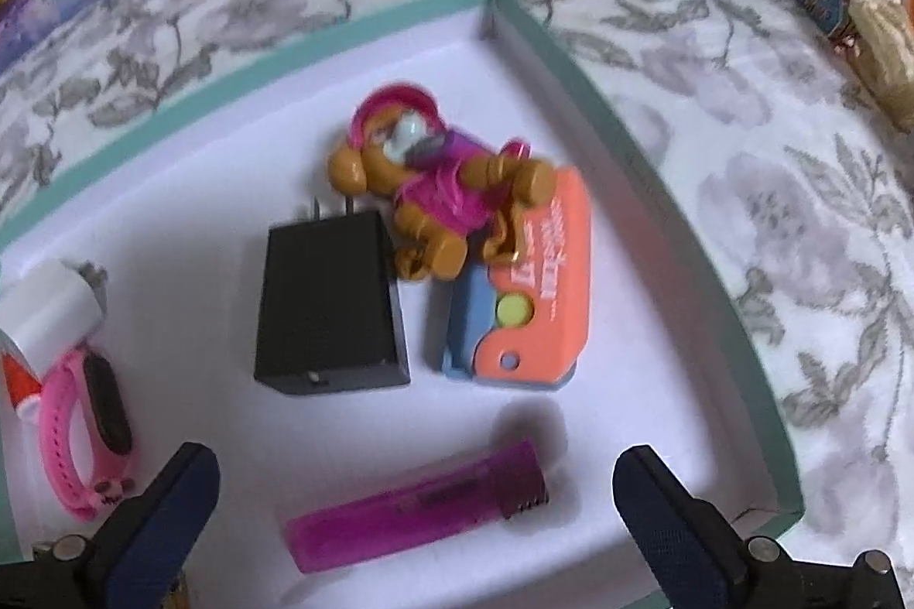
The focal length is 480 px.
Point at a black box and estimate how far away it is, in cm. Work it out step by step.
Location: (327, 323)
Opposite edges: (259, 314), (397, 296)
Span in pixels = sqrt((397 - 259)**2 + (314 - 296)**2) = 139 px
Physical span ~ 4.1 cm
Depth = focal length * physical span / span in pixels = 480 * 4.1 / 139 = 14.2 cm
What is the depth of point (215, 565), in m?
0.140
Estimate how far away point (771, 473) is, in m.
0.108
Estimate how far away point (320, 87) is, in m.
0.193
